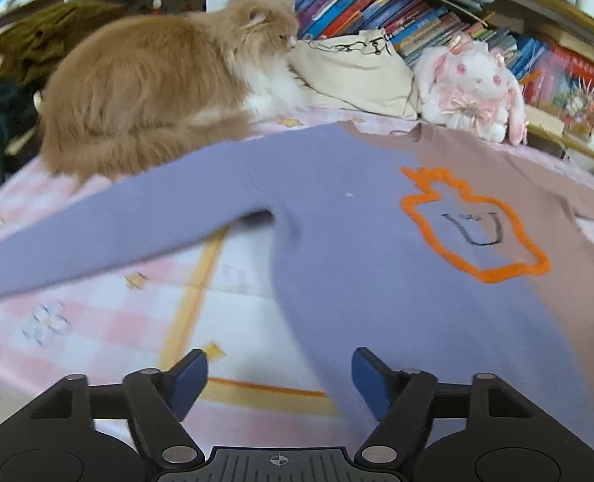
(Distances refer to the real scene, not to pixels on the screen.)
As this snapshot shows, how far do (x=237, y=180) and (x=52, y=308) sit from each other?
0.198 metres

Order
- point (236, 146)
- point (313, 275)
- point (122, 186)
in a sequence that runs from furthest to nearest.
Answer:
point (236, 146)
point (122, 186)
point (313, 275)

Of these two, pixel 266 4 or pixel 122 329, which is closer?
pixel 122 329

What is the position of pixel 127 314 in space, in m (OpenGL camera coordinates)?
(-0.111, -0.047, -0.200)

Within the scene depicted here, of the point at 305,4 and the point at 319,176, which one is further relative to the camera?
the point at 305,4

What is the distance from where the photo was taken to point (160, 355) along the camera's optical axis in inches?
7.13

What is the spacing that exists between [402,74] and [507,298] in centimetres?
44.4

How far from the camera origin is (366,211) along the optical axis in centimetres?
28.8

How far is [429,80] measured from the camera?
49.3 centimetres

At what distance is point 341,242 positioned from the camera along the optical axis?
0.843ft

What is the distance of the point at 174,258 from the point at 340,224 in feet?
0.434

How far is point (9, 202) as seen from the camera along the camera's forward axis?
293mm

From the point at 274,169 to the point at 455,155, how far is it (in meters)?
0.246

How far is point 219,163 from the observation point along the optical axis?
33.5 centimetres

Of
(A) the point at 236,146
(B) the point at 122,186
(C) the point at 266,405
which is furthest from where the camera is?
(A) the point at 236,146

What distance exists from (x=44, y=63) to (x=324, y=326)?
619mm

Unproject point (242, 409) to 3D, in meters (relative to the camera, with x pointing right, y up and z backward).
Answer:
(-0.028, -0.088, -0.161)

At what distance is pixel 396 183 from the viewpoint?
1.088 ft

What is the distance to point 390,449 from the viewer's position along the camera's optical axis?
2.29 inches

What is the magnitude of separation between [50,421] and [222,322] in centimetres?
14.9

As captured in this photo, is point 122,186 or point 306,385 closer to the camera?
point 306,385

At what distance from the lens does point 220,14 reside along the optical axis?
39.1cm

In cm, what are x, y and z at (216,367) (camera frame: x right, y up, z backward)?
(-4.5, -7.1, -17.9)
